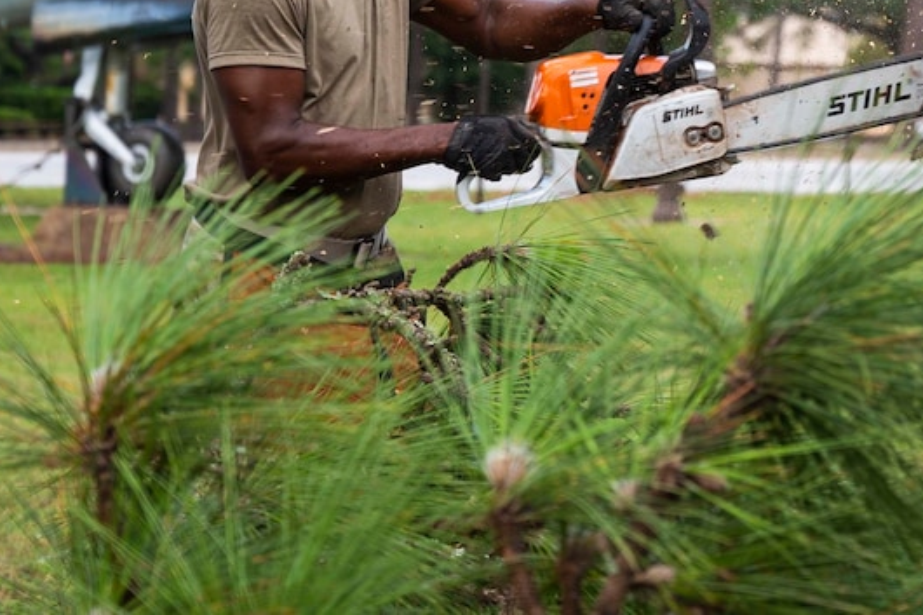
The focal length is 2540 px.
the depth at the short sleeve at pixel <253, 13>?
Close to 4.19 metres.
